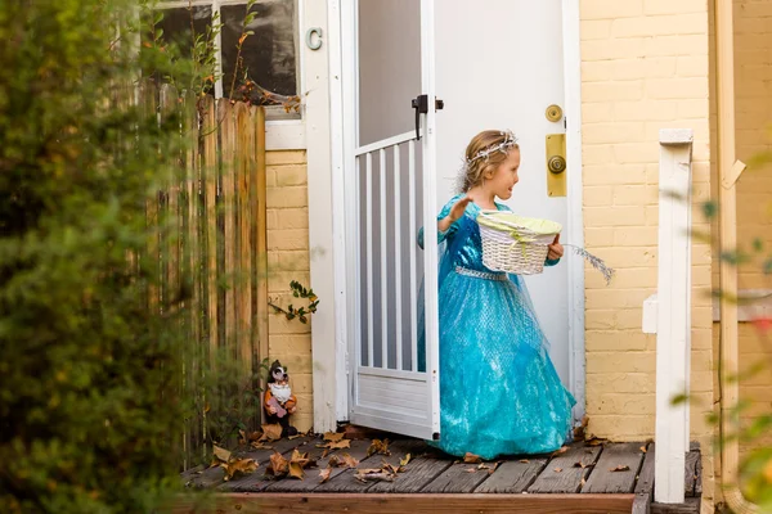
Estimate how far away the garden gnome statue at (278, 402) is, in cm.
556.2
